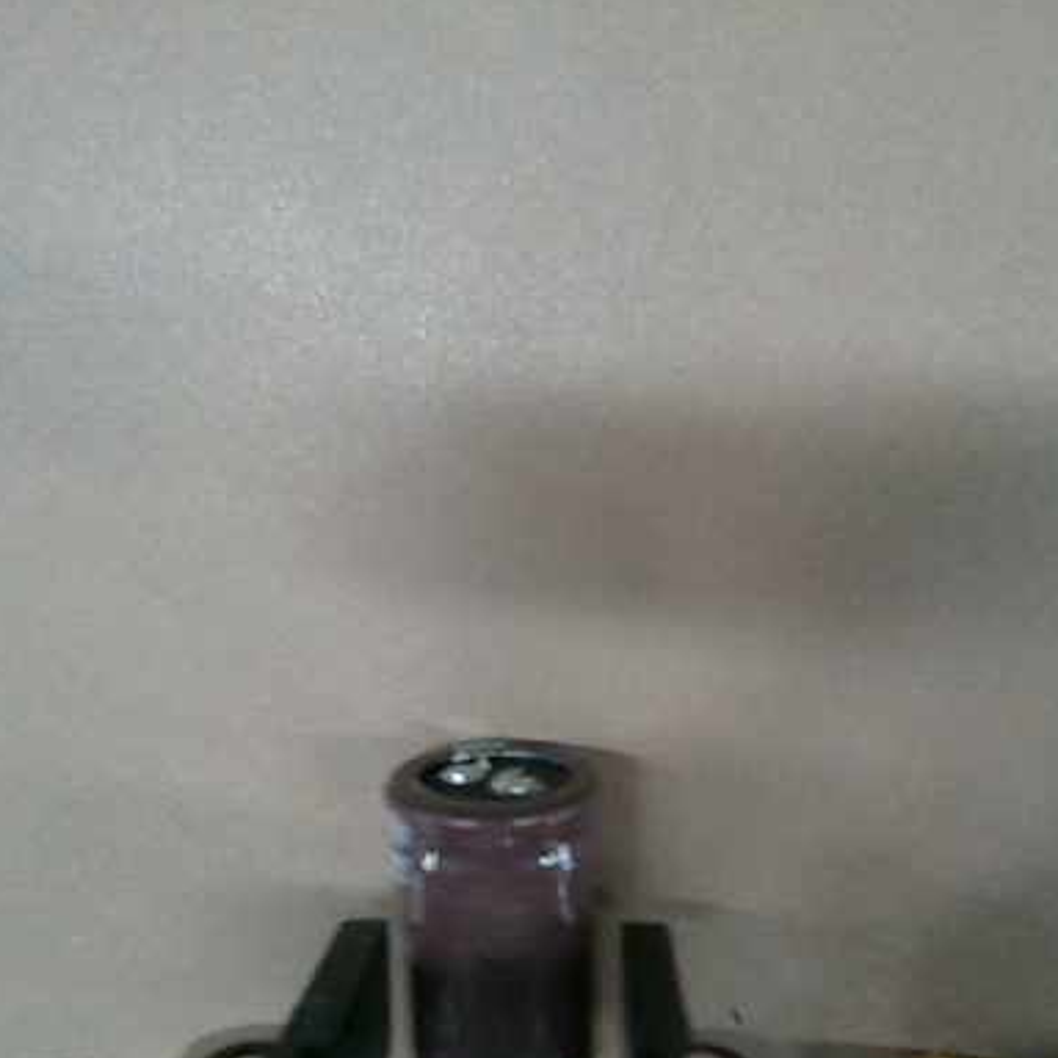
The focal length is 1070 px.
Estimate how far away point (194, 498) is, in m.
0.160
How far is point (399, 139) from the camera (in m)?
0.147
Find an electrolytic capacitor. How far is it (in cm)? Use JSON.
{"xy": [495, 976], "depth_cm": 14.1}
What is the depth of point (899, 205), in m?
0.142
